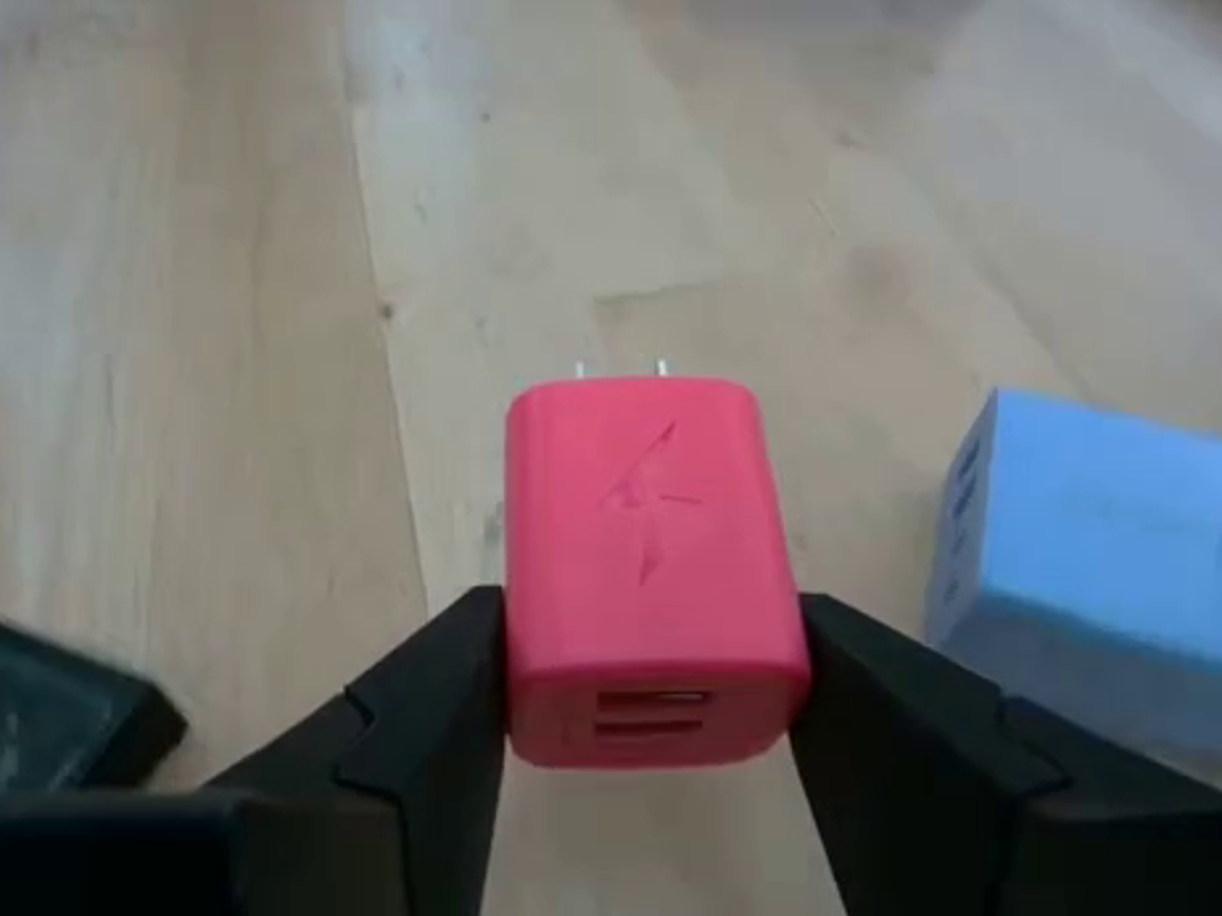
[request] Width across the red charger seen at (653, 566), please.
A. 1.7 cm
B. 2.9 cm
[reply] B. 2.9 cm
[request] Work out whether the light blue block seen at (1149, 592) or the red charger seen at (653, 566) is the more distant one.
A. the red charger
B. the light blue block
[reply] B. the light blue block
